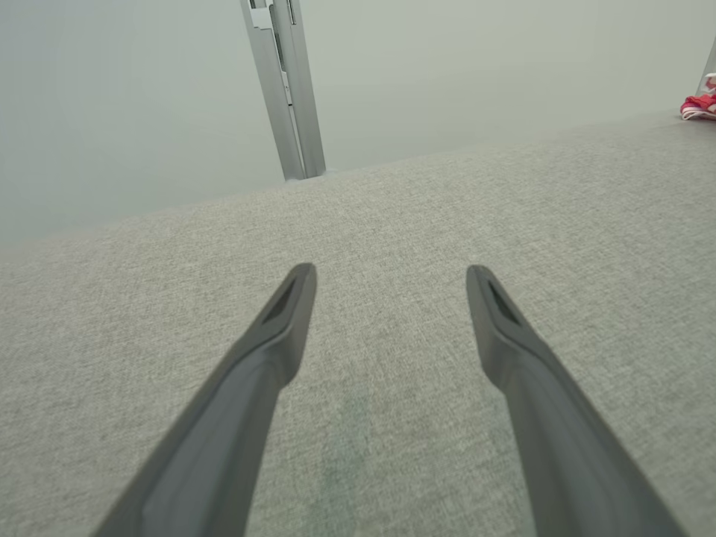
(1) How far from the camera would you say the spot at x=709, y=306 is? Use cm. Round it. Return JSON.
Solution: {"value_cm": 14}
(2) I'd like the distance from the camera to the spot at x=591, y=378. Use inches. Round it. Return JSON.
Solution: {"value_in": 5}
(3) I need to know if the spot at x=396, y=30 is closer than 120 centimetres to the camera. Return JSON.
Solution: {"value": true}
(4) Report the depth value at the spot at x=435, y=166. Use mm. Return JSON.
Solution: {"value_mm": 304}
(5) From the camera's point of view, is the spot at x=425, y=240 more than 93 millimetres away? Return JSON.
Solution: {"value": true}
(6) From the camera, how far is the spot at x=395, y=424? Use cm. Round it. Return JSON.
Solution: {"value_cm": 12}
